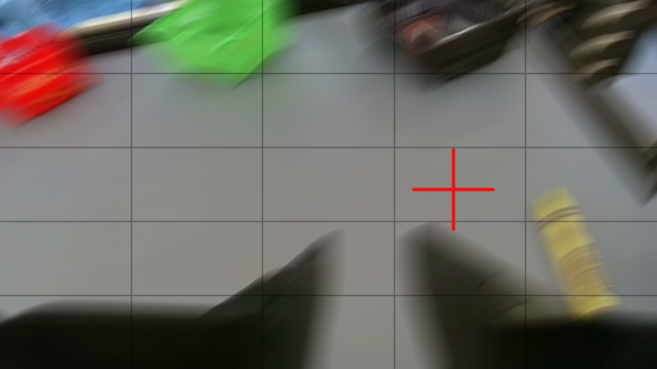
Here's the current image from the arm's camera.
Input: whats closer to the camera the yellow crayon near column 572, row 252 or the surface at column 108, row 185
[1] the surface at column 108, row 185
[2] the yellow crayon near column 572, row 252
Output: [2] the yellow crayon near column 572, row 252
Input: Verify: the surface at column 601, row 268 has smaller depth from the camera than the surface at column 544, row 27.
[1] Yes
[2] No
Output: [1] Yes
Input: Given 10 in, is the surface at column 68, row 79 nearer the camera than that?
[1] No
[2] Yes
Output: [1] No
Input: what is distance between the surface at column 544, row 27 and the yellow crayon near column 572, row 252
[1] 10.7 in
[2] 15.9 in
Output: [1] 10.7 in
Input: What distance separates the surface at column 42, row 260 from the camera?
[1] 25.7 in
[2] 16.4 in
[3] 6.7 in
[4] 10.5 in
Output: [4] 10.5 in
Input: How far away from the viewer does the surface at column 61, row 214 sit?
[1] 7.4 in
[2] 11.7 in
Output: [2] 11.7 in
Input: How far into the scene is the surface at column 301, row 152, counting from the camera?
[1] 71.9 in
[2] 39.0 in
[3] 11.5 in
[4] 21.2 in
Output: [3] 11.5 in
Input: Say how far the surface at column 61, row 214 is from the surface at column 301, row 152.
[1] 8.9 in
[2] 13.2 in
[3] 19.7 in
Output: [1] 8.9 in
